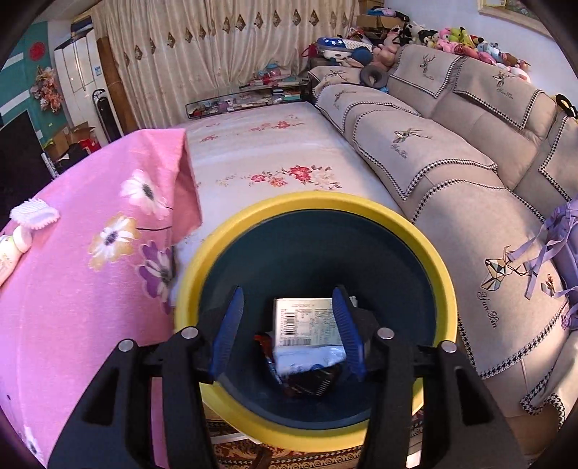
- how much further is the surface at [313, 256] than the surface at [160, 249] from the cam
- 7.8 cm
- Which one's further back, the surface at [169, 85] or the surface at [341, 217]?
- The surface at [169, 85]
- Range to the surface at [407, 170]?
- 71.2 cm
